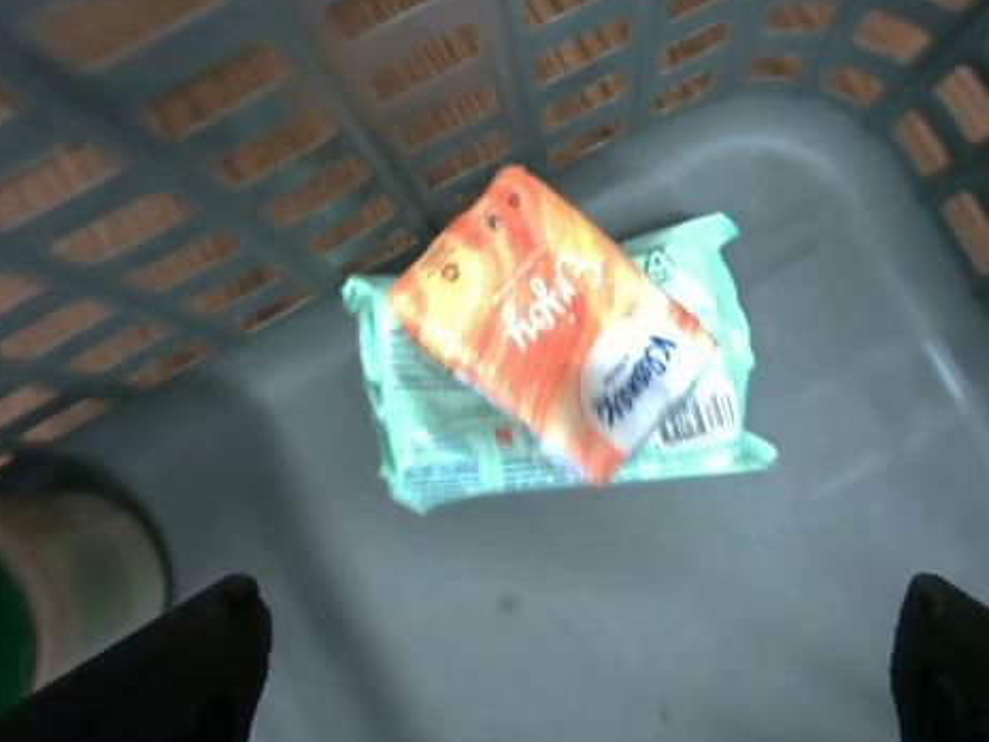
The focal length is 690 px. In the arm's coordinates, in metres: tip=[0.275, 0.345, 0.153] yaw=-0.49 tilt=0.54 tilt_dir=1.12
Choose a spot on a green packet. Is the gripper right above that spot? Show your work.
Green packet: at (458, 453)
Where the gripper would land: (555, 512)
Gap right in the image ≈ -0.029 m
Gap up in the image ≈ 0.020 m
Image right, in the arm's axes = (cos(yaw), sin(yaw)) = (cos(-0.49), sin(-0.49)) = (0.882, -0.471)
Image up, in the arm's axes = (-sin(yaw), cos(yaw)) = (0.471, 0.882)
Move = gap right × image right + gap up × image up = -0.029 × (0.882, -0.471) + 0.020 × (0.471, 0.882) = (-0.016, 0.031) m
Target = tip + move = (0.275, 0.345) + (-0.016, 0.031) = (0.259, 0.376) m
Distance to move = √((-0.016)² + 0.031²) = 0.035 m
Lined up (within 0.02 m)? 0.035 ≥ 0.02, so no
